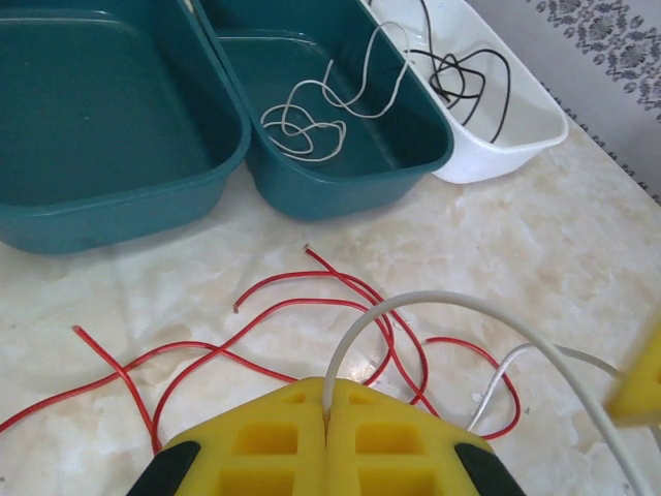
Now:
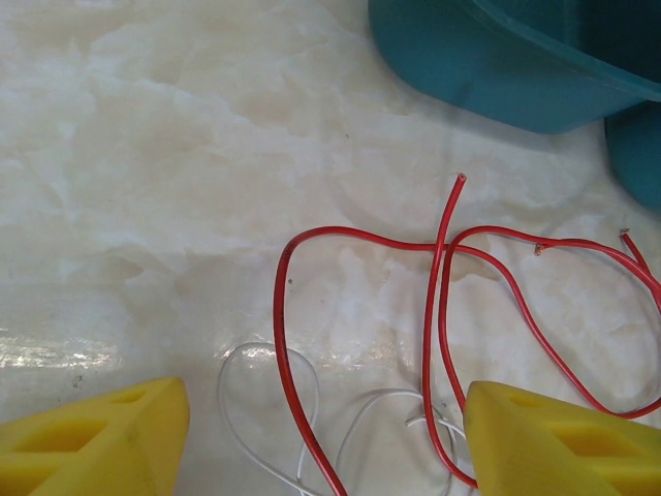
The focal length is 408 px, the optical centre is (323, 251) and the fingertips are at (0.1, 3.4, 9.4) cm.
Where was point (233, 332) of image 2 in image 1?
out of view
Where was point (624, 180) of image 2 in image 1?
[286, 212]
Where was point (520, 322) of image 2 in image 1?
[244, 371]
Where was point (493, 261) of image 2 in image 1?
[196, 343]
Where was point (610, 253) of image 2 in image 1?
[300, 274]
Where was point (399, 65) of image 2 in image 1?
[34, 248]
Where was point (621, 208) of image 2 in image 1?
[297, 230]
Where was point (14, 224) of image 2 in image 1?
out of view
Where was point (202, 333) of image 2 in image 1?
out of view
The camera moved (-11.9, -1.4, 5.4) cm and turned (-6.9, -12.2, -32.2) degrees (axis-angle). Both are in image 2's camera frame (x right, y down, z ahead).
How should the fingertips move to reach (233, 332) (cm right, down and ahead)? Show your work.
Same point in image 1: out of view, so can't triangulate
Estimated depth ~ 15.5 cm
Right of the camera = (x - centre x) * depth / focal length = (233 - 323) * 15.5 / 408 = -3.4 cm
Down from the camera = (y - centre y) * depth / focal length = (332 - 251) * 15.5 / 408 = 3.1 cm
Offset = (right, down, depth) - fingertips = (-3.4, 3.1, 15.5) - (0.1, 3.4, 9.4) = (-3.5, -0.3, 6.1) cm
Between the fingers? no
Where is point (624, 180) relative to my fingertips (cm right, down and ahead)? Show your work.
Same point in image 1: (286, 212)
Lens distortion: small
Without the rotation = (286, 212) rotated by (6.9, 12.2, 32.2) degrees = (410, 173)
Disparity in x = 410 - 624 = -214 px
Pixels from centre = 410 - 323 = 87 px
Depth = (focal length * move right - pixels from centre * move ahead) / disparity = (408 * (-11.9) - 87 * 5.4) / (-214) = (-4855.2 - 469.8) / (-214) = -5325 / (-214) = 24.9 cm
Right of the camera ~ 18.6 cm
Down from the camera ~ -4.4 cm
Offset = (right, down, depth) - fingertips = (18.6, -4.4, 24.9) - (0.1, 3.4, 9.4) = (18.5, -7.8, 15.5) cm
Between the fingers? no
